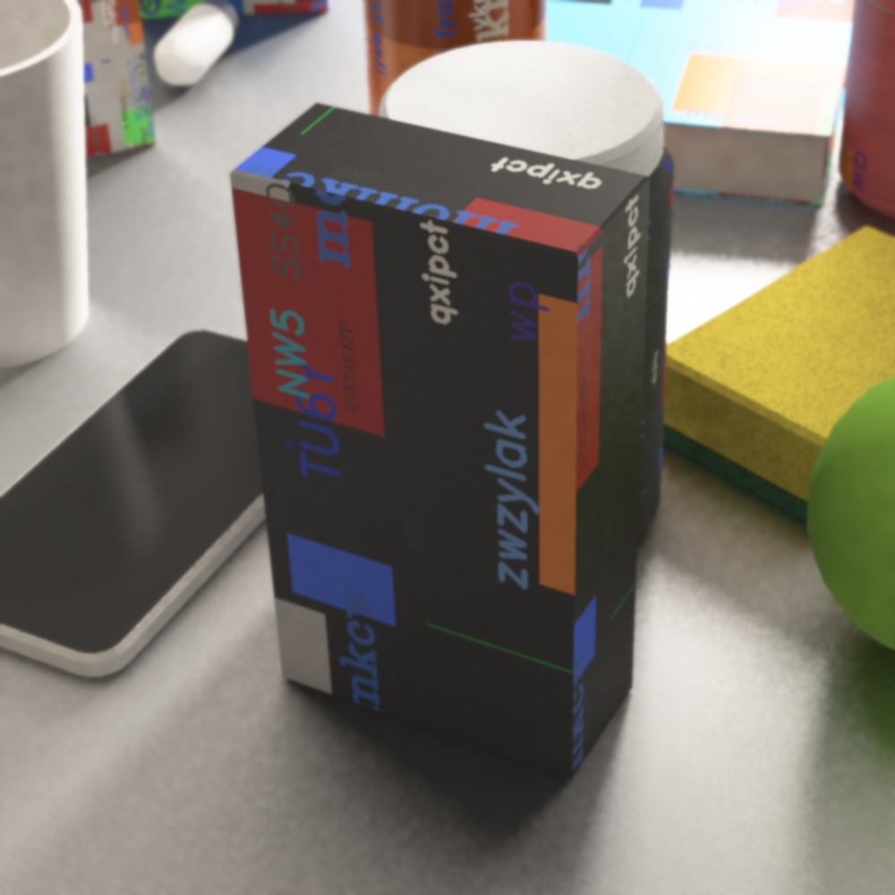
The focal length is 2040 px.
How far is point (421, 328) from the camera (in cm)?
46.0
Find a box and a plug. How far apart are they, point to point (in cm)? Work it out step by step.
Box: at (448, 423), depth ~ 47.2 cm
Plug: at (195, 42), depth ~ 83.5 cm
Difference in the image plane ~ 19.1 cm
Depth difference = 83.5 - 47.2 = 36.3 cm
Distance = sqrt(difference in the image plane**2 + depth difference**2) = sqrt(19.1**2 + 36.3**2) = 41.0 cm
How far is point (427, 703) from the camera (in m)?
0.53
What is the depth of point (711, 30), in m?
0.81
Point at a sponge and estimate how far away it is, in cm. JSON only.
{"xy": [784, 368], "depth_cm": 61.2}
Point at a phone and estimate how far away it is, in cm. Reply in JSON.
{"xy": [132, 509], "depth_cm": 60.3}
